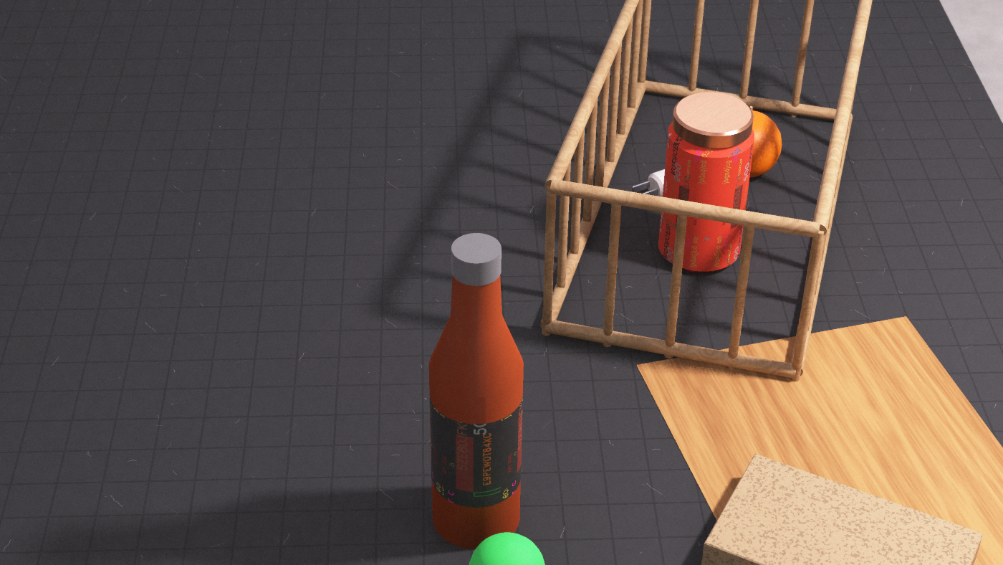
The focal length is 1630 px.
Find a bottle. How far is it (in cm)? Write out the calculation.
Location: (476, 404)
Edge pixels: (429, 391), (522, 391)
Apparent span = 522 - 429 = 93 px
Physical span: about 5.9 cm
Depth = focal length * physical span / apparent span = 1630 * 5.9 / 93 = 103.4 cm
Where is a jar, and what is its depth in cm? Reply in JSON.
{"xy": [707, 176], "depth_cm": 126.6}
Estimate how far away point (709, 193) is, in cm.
127.6
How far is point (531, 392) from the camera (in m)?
1.22
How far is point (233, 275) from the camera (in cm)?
132.4
